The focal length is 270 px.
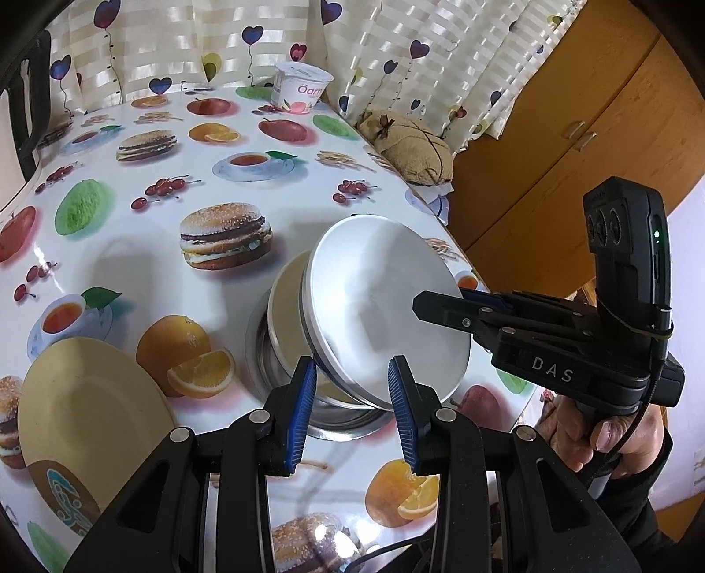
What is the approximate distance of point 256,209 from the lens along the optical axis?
272mm

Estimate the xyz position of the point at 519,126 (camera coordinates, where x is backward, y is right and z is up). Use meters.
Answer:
(-0.689, 0.610, 0.610)

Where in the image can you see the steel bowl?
(281, 379)

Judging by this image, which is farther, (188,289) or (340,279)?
(188,289)

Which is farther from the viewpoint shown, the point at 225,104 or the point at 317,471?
the point at 225,104

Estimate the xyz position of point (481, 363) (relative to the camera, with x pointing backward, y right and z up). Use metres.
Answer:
(-0.294, 0.160, -0.083)

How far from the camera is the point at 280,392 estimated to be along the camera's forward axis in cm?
9.3

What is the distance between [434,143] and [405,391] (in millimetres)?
789

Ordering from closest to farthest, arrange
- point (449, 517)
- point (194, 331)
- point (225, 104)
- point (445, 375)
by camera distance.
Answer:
point (449, 517) < point (445, 375) < point (194, 331) < point (225, 104)

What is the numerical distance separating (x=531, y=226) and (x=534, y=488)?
104.2 cm

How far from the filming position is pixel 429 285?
0.182m

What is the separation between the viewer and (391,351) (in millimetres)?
174

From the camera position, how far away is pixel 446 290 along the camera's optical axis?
180mm

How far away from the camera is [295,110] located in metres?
0.416

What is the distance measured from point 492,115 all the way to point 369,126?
48.0 centimetres

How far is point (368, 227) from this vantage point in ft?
0.533

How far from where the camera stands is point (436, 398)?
0.087m

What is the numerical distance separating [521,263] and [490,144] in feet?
1.565
